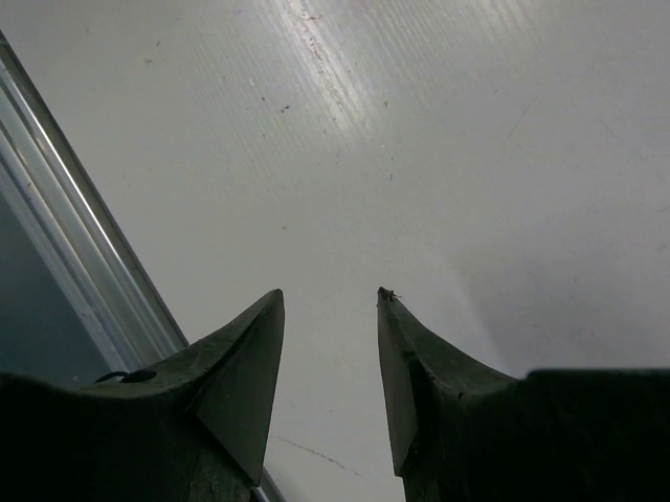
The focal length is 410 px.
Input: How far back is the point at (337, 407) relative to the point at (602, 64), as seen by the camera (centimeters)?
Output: 11.3
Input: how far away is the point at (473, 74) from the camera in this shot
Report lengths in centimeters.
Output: 20.5
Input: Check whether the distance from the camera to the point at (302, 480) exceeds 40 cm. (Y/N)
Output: N
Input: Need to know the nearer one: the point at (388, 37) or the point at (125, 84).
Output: point at (388, 37)
